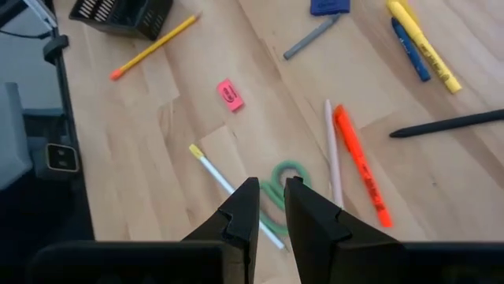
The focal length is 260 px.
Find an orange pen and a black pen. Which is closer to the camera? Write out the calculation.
Orange pen: at (342, 121), depth ≈ 28.8 cm
Black pen: at (494, 115), depth ≈ 24.6 cm
Depths: 24.6 < 28.8
Answer: black pen
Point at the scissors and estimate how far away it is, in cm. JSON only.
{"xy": [272, 186], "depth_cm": 30.1}
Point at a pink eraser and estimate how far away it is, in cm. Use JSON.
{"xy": [230, 95], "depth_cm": 34.3}
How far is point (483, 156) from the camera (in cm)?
24.6
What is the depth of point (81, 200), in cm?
38.7
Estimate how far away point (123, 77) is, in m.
0.422
